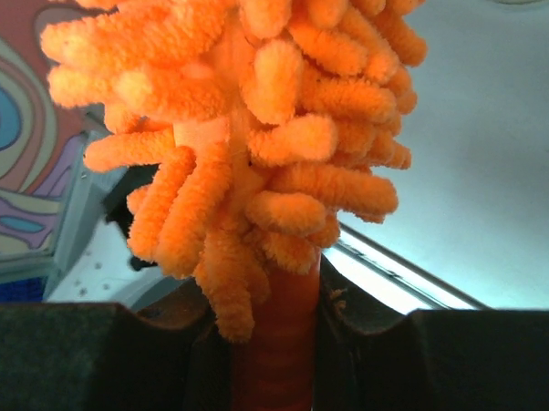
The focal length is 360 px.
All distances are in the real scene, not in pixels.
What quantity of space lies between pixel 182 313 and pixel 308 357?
1.46 inches

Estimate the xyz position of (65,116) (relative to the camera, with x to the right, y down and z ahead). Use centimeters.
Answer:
(-29.7, -12.7, 51.4)

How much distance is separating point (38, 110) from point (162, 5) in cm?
51.8

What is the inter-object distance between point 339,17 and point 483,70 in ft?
0.868

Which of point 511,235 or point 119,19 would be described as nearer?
point 119,19

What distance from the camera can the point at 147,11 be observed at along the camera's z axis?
6.6 centimetres

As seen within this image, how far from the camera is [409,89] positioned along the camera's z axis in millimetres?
95

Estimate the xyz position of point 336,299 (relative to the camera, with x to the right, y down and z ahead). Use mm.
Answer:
(16, 23, 89)

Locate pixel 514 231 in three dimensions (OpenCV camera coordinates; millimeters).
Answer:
(183, 19, 269)

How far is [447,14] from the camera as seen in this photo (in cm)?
29.0

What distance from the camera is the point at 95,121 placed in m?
0.527

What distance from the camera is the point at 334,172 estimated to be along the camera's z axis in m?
0.080

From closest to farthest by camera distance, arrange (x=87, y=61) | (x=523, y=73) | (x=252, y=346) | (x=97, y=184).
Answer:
(x=87, y=61)
(x=252, y=346)
(x=523, y=73)
(x=97, y=184)

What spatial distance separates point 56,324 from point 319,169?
58 mm

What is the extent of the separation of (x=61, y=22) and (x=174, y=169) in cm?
50.2

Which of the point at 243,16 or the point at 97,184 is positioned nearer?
the point at 243,16

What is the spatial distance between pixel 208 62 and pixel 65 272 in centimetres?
60.4

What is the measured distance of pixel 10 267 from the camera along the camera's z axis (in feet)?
1.752

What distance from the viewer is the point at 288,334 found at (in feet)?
0.304

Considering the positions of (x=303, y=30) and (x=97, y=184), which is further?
(x=97, y=184)

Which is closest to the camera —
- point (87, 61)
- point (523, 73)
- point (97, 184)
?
point (87, 61)

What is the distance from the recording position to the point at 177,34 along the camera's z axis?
0.065 meters

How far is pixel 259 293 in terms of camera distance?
8.4 cm
